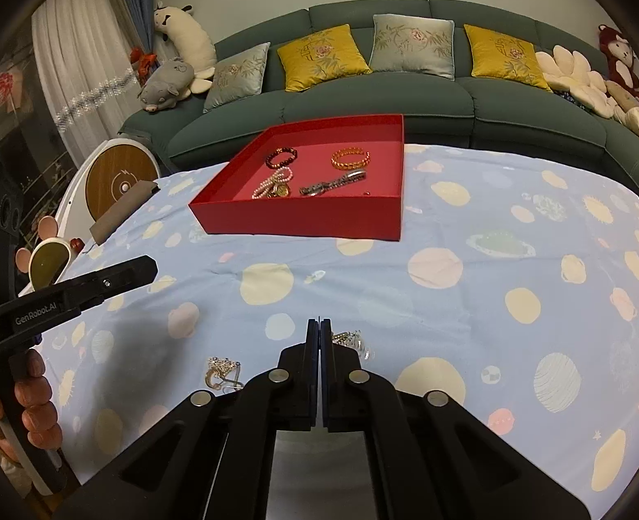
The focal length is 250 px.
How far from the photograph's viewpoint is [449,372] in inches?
5.40

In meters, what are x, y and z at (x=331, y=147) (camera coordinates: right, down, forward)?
(0.020, -0.188, 0.396)

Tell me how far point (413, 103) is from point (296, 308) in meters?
0.818

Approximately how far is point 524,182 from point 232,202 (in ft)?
1.203

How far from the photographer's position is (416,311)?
6.87 inches

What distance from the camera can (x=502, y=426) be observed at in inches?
3.93

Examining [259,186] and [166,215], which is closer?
[259,186]

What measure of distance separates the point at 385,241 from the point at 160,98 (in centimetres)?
141.6

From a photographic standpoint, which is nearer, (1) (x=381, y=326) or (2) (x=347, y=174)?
(1) (x=381, y=326)

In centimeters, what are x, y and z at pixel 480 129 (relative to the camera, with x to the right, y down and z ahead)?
(56.3, -45.6, 65.9)

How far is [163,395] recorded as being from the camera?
0.164 meters

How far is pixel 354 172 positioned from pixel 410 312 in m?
0.199

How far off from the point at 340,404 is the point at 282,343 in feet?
0.391

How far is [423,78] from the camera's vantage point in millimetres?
746

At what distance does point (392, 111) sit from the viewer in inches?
28.34

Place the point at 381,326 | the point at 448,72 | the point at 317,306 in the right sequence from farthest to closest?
the point at 448,72, the point at 317,306, the point at 381,326

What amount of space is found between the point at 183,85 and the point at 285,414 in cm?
160.3

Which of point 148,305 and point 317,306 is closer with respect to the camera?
point 317,306

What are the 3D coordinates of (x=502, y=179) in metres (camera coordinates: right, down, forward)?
(0.239, -0.105, 0.254)

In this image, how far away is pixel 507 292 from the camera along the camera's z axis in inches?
6.34

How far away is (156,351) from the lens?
19.7 cm

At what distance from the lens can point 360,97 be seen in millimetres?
751

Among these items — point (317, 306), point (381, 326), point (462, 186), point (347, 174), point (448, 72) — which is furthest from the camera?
point (448, 72)
